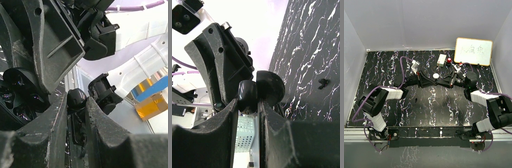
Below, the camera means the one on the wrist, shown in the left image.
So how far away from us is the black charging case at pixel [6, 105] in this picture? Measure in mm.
approx. 139 mm
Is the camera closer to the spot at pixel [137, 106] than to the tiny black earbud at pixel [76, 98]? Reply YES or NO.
NO
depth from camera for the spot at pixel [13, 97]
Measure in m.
approx. 0.147 m
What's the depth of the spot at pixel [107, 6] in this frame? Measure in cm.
approx. 29.2 cm
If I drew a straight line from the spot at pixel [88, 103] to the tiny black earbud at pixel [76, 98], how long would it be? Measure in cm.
approx. 2.0 cm
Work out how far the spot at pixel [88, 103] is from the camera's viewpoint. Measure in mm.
approx. 123 mm
